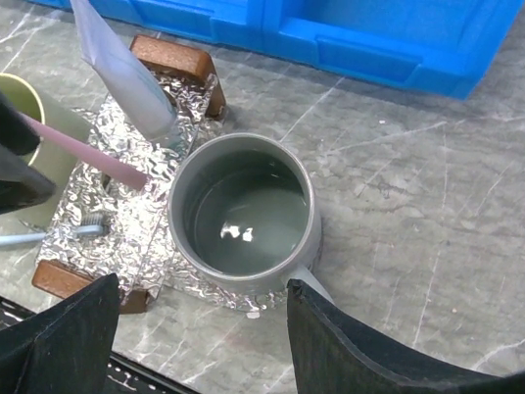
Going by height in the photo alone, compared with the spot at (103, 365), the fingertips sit higher.
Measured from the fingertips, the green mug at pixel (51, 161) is 195 millimeters away.
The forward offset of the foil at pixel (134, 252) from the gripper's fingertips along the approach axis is 92 millimeters.
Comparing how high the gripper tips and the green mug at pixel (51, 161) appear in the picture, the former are lower.
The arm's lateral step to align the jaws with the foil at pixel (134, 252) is 49 millimeters left.
